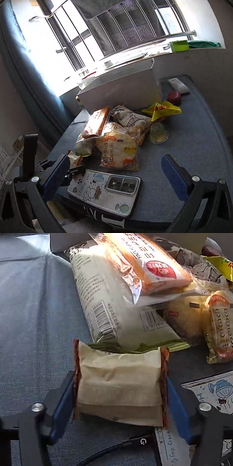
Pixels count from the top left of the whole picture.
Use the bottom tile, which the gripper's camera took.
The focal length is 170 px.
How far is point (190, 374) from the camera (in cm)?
14.2
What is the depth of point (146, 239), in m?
0.176
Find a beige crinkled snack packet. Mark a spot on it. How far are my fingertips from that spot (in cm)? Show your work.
Where the fingertips would meet: at (121, 374), depth ≈ 13.1 cm
Beige crinkled snack packet: at (119, 387), depth ≈ 10.3 cm
Forward = object depth − fingertip depth = 10.3 − 13.1 = -2.8 cm
Right of the fingertips ≈ -0.1 cm
Down from the fingertips ≈ 0.1 cm
Distance = √(forward² + right² + down²) = √((-2.8)² + (-0.1)² + 0.1²) = 2.8 cm
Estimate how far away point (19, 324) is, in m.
0.147
